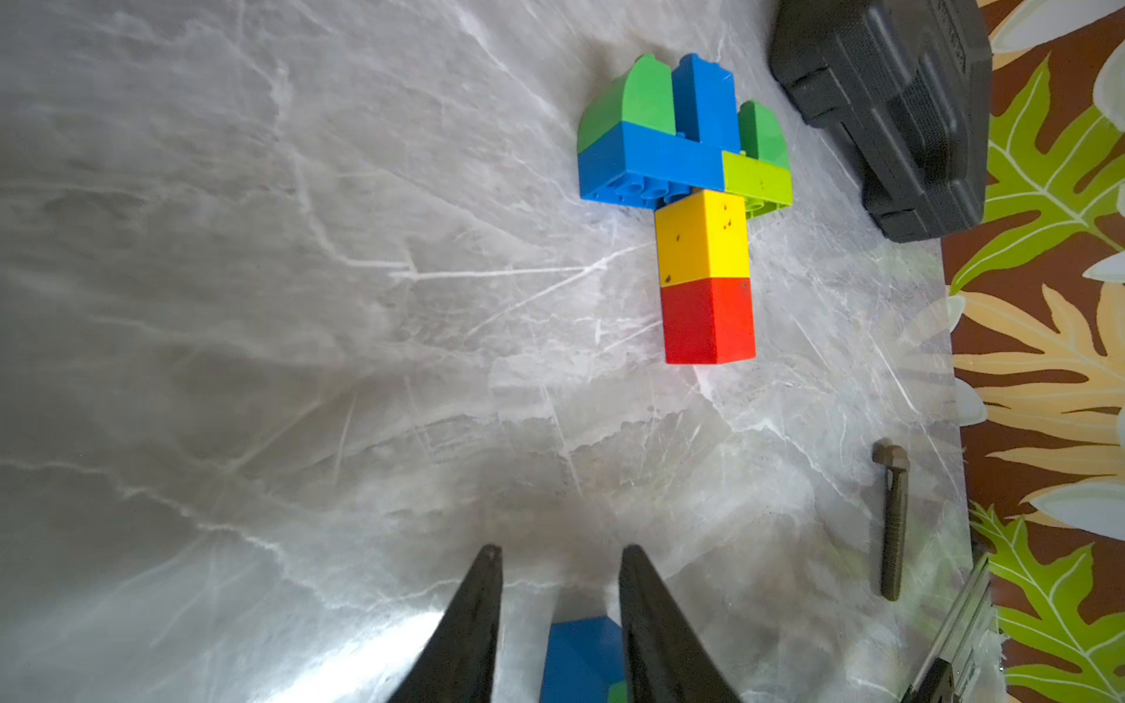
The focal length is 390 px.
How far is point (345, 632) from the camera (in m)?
0.127
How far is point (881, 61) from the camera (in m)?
0.242
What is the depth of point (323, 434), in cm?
12.6
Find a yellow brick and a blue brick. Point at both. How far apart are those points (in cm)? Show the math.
Yellow brick: at (701, 225), depth ≈ 18.6 cm
Blue brick: at (642, 167), depth ≈ 16.3 cm
Difference in the image plane ≈ 3.6 cm
Depth difference = 18.6 − 16.3 = 2.3 cm
Straight-line distance = √(difference in the image plane² + depth difference²) = √(3.6² + 2.3²) = 4.3 cm
